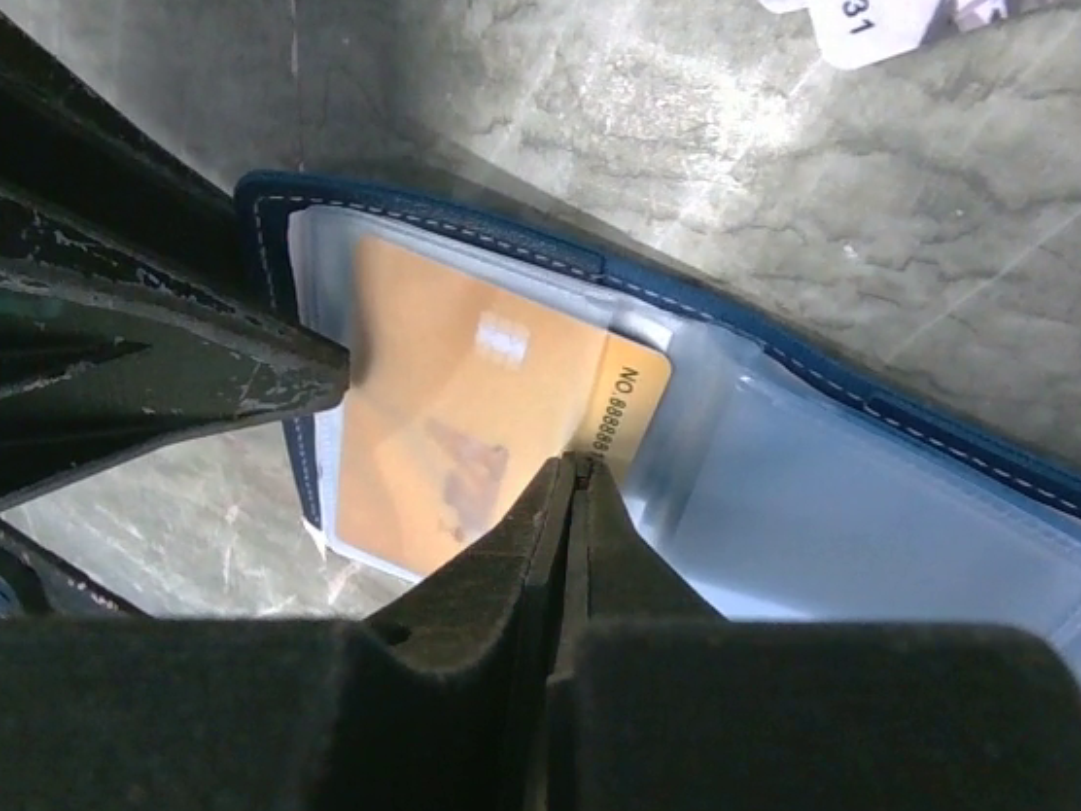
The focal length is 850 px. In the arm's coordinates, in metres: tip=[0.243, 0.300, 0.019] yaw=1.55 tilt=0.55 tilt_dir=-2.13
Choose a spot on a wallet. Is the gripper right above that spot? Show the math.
Wallet: pixel (831, 504)
Spot straight below the gripper: (598, 448)
Offset right in the image ≈ 0.044 m
Offset up in the image ≈ 0.009 m, ignoring height (the point only appears below the landing spot because of the viewpoint)
Image right, in the arm's axes = (cos(yaw), sin(yaw)) = (cos(1.55), sin(1.55)) = (0.021, 1.000)
Image up, in the arm's axes = (-sin(yaw), cos(yaw)) = (-1.000, 0.021)
Move = offset right × image right + offset up × image up = 0.044 × (0.021, 1.000) + 0.009 × (-1.000, 0.021) = (-0.008, 0.044) m
New position = tip + move = (0.243, 0.300) + (-0.008, 0.044) = (0.235, 0.344) m
Distance to move = √((-0.008)² + 0.044²) = 0.045 m
Lined up (within 0.02 m)? 0.045 ≥ 0.02, so no
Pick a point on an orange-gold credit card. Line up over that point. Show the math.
Orange-gold credit card: pixel (498, 384)
Spot straight below the gripper: (598, 448)
Offset right in the image ≈ -0.014 m
Offset up in the image ≈ 0.016 m
Image right, in the arm's axes = (cos(yaw), sin(yaw)) = (cos(1.55), sin(1.55)) = (0.021, 1.000)
Image up, in the arm's axes = (-sin(yaw), cos(yaw)) = (-1.000, 0.021)
Move = offset right × image right + offset up × image up = -0.014 × (0.021, 1.000) + 0.016 × (-1.000, 0.021) = (-0.016, -0.014) m
New position = tip + move = (0.243, 0.300) + (-0.016, -0.014) = (0.227, 0.286) m
Distance to move = √((-0.016)² + (-0.014)²) = 0.021 m
Lined up before moving (within 0.02 m)? 0.021 ≥ 0.02, so no
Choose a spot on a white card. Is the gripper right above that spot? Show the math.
White card: pixel (790, 2)
Spot straight below the gripper: (598, 448)
Offset right in the image ≈ 0.028 m
Offset up in the image ≈ 0.080 m
Image right, in the arm's axes = (cos(yaw), sin(yaw)) = (cos(1.55), sin(1.55)) = (0.021, 1.000)
Image up, in the arm's axes = (-sin(yaw), cos(yaw)) = (-1.000, 0.021)
Move = offset right × image right + offset up × image up = 0.028 × (0.021, 1.000) + 0.080 × (-1.000, 0.021) = (-0.079, 0.030) m
New position = tip + move = (0.243, 0.300) + (-0.079, 0.030) = (0.164, 0.330) m
Distance to move = √((-0.079)² + 0.030²) = 0.085 m
Lined up (within 0.02 m)? 0.085 ≥ 0.02, so no
